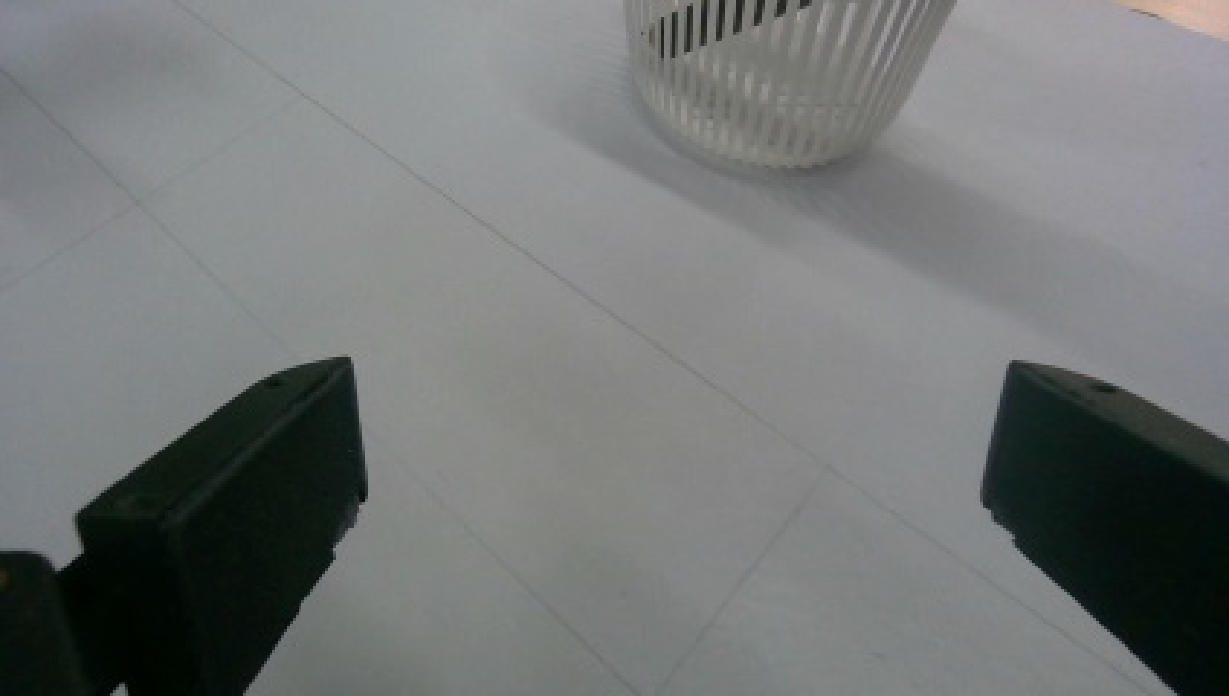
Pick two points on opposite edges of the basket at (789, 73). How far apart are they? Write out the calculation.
True span ≈ 11.5 cm
Edges: (636, 84), (914, 84)
Span in the image = 914 - 636 = 278 px
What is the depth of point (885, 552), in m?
0.194
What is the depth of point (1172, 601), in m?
0.067
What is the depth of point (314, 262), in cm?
26.3
